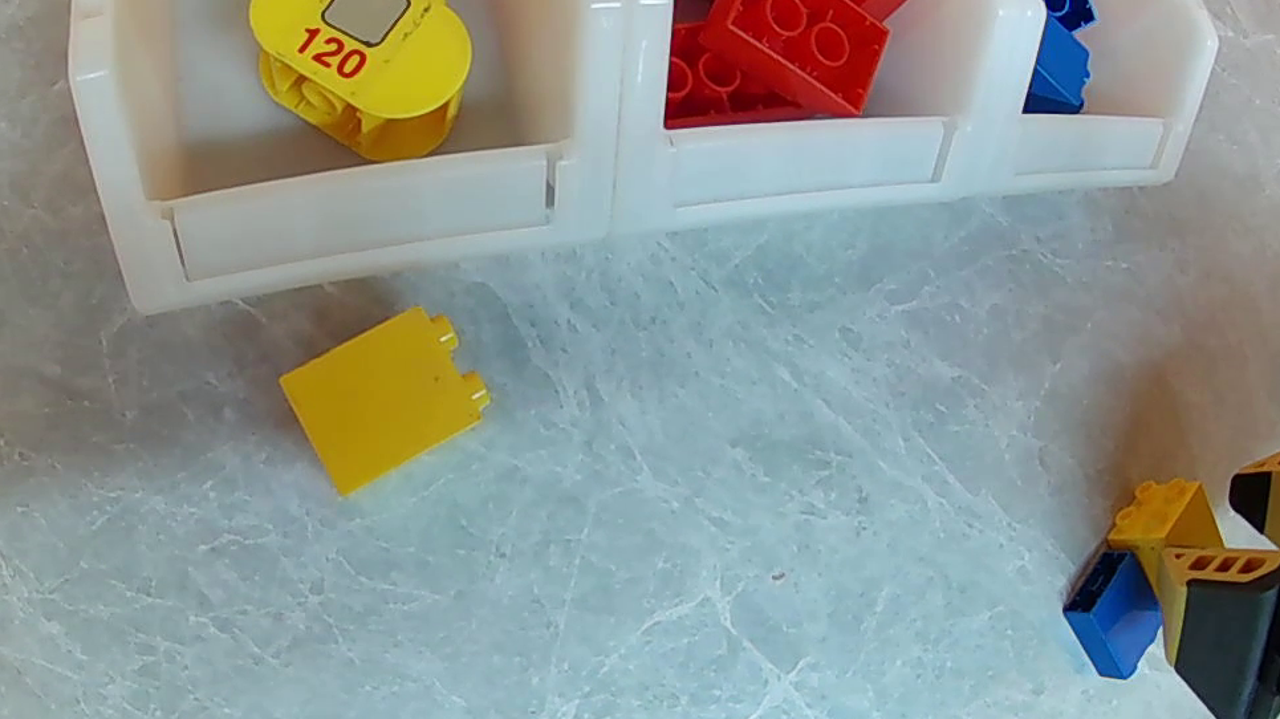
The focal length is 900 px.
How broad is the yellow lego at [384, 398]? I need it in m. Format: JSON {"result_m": 0.038}
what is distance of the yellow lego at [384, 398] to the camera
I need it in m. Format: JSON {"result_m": 0.207}
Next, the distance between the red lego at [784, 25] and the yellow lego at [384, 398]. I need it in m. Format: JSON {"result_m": 0.150}
